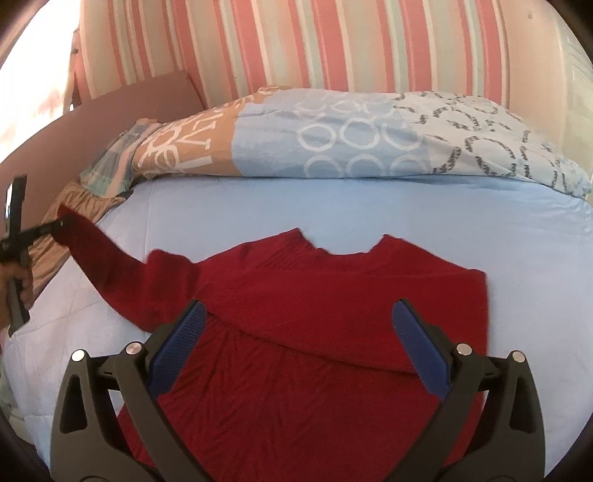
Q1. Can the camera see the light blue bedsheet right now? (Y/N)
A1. Y

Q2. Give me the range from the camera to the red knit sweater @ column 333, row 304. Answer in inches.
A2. about 10.4 inches

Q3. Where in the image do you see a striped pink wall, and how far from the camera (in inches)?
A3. column 333, row 45, 39.2 inches

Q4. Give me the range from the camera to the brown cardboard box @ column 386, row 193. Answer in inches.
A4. I'd need a view that shows the brown cardboard box, and this one doesn't.

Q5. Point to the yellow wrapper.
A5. I don't see a yellow wrapper.

